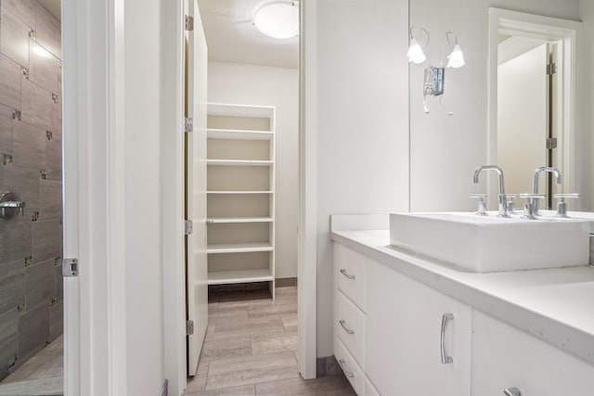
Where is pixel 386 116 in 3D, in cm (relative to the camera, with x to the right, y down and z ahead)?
(54, -49, 161)

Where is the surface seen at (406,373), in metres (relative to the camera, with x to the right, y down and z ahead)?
(0.35, 0.57, 0.87)

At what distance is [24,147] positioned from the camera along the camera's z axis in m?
1.35

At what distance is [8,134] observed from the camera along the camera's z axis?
1.29 meters

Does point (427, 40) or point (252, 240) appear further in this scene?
point (252, 240)

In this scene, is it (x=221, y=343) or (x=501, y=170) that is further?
(x=221, y=343)

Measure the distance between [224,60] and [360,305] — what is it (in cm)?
279

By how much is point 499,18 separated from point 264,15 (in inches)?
65.1

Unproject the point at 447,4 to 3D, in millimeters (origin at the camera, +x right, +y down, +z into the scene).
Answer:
(712, -915, 1269)

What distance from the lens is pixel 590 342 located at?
1.27ft

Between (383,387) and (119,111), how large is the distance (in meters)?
1.29

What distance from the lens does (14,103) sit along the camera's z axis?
52.2 inches

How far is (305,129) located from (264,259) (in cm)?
192

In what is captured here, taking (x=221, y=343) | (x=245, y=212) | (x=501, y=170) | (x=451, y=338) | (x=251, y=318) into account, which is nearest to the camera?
(x=451, y=338)

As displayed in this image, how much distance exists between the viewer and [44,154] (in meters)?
1.39

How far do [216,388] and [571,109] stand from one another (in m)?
1.91

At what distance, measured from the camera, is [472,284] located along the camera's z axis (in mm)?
615

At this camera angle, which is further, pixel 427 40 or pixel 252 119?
pixel 252 119

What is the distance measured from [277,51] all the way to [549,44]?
2.35 meters

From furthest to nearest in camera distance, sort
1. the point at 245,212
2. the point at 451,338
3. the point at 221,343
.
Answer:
the point at 245,212, the point at 221,343, the point at 451,338

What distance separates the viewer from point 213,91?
290 centimetres

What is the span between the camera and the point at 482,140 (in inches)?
42.3

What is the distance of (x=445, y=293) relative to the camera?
693 millimetres
